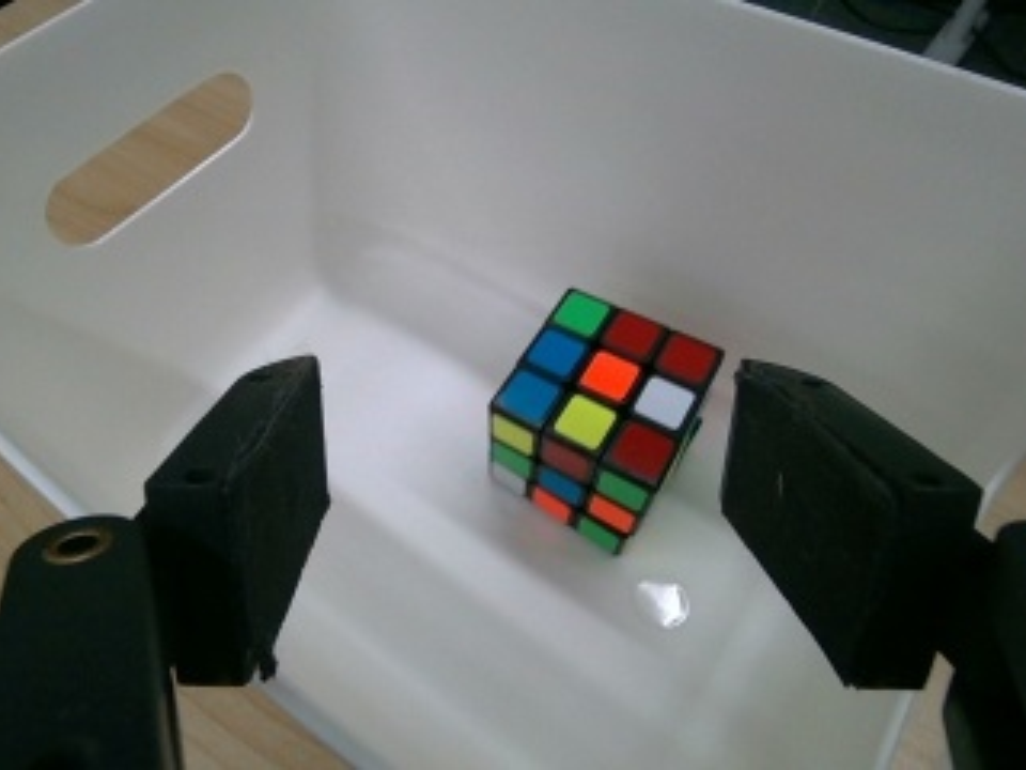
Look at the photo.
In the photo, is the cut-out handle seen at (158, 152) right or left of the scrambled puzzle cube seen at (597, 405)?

Left

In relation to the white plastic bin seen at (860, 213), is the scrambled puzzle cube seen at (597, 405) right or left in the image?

Left

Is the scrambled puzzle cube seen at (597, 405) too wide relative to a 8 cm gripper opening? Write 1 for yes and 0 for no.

0

